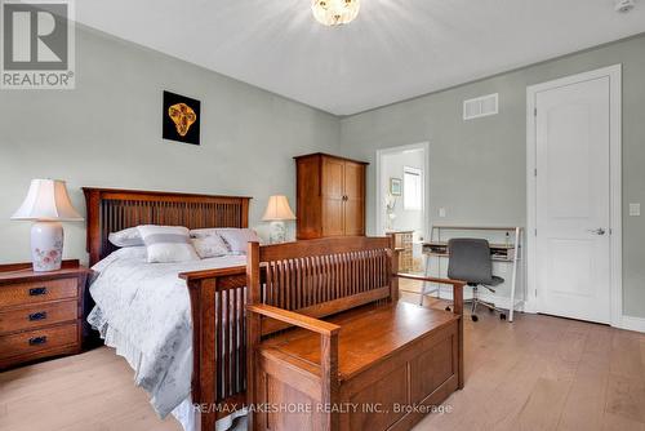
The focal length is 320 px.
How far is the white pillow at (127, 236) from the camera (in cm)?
289.6
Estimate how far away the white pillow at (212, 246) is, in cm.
317.2
